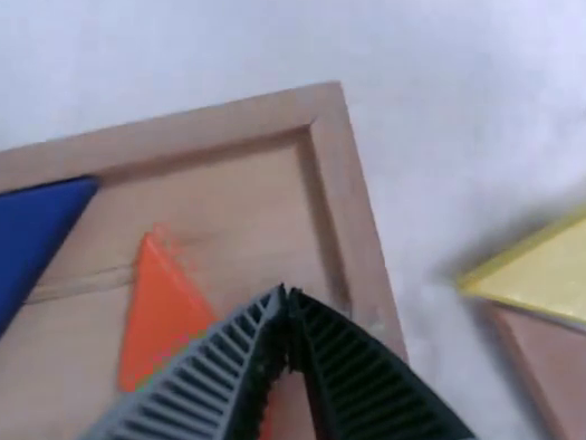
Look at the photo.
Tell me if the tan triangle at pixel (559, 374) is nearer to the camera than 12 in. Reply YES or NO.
YES
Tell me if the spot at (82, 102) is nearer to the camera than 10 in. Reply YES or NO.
YES
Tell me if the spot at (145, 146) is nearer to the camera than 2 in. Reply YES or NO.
NO
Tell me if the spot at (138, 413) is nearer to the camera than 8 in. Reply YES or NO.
YES
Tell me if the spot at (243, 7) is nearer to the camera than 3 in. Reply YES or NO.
NO
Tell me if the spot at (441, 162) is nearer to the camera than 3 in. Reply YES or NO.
NO
